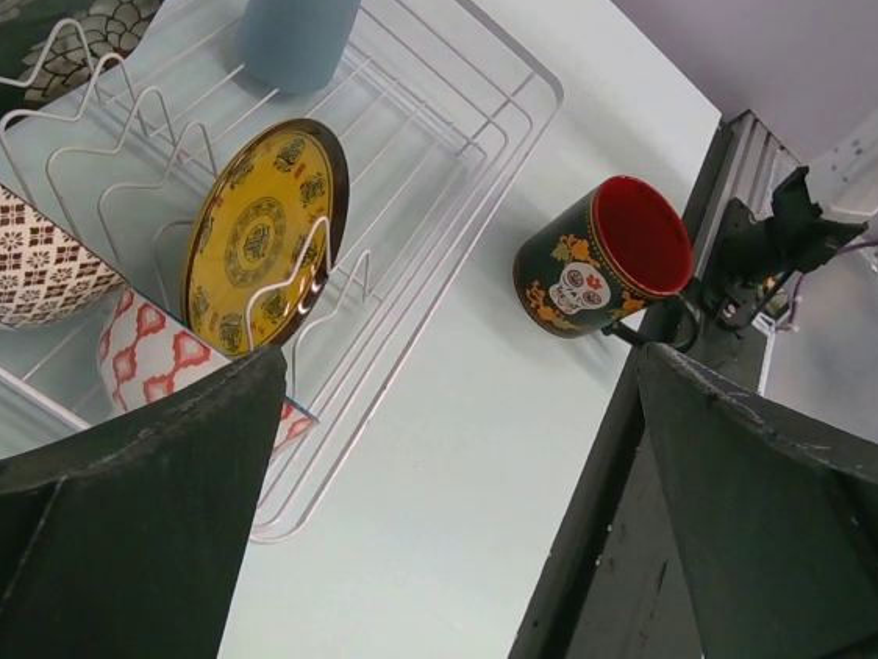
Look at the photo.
Q: How wide does the mug at (x=578, y=283) measure (mm)? A rough figure will do. Return JSON.
A: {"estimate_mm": 100}
Q: Guess how far the yellow plate is from the lens. Use mm. A rough figure will do. Return JSON.
A: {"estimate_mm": 364}
Q: Which of the rack at (x=439, y=105) and the mug at (x=578, y=283) is at the greater distance from the camera? Return JSON.
A: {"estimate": "rack"}
Q: Tell me the distance between the light-blue cup at (x=297, y=22) and the mug at (x=578, y=283). Use mm. A rough figure will do. Return JSON.
A: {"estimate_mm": 281}
